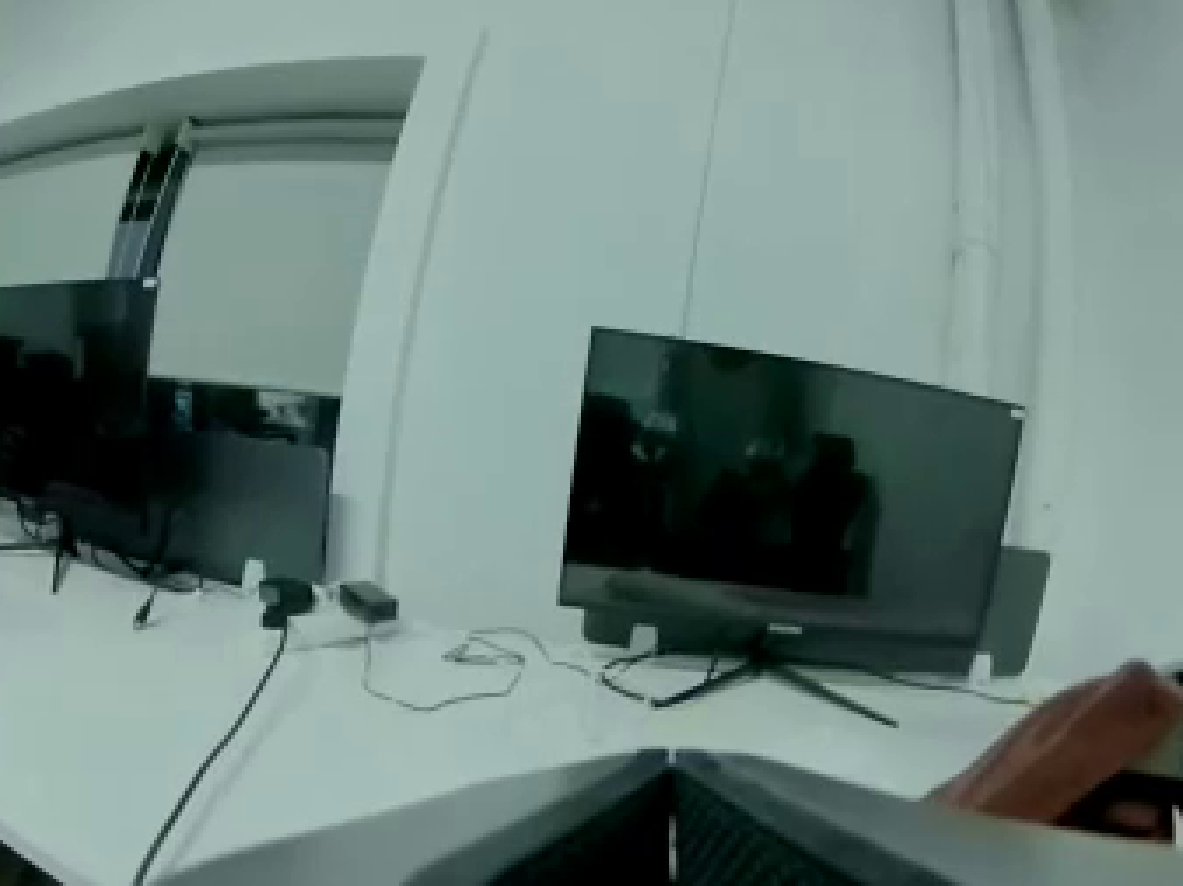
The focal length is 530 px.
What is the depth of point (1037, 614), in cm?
84.0
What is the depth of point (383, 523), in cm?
84.1
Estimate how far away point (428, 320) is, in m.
0.84
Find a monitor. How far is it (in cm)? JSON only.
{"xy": [743, 492], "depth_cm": 67.2}
